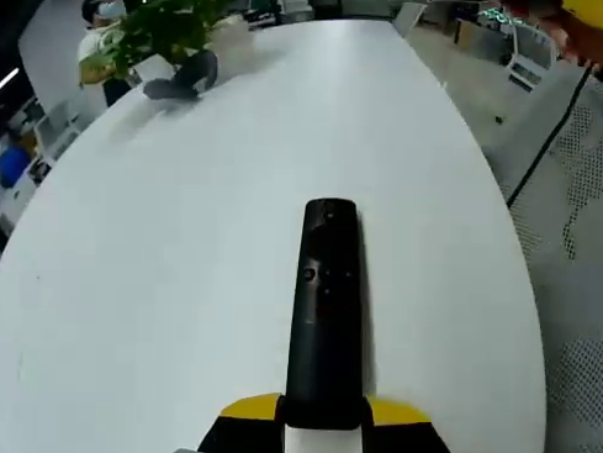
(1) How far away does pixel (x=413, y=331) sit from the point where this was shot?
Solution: Maybe 14.1 centimetres.
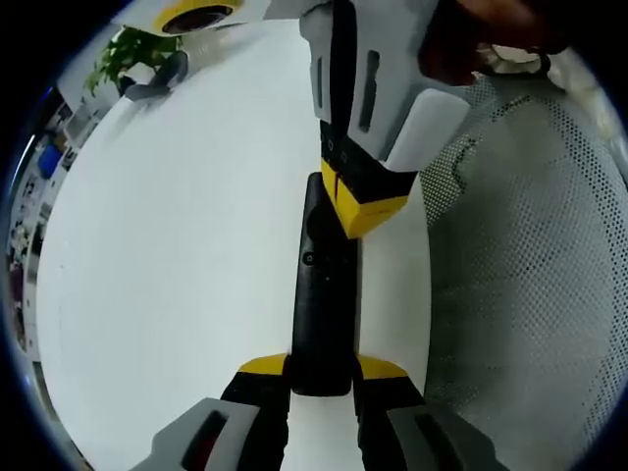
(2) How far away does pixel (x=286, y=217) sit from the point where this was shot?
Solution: Maybe 15.7 centimetres.
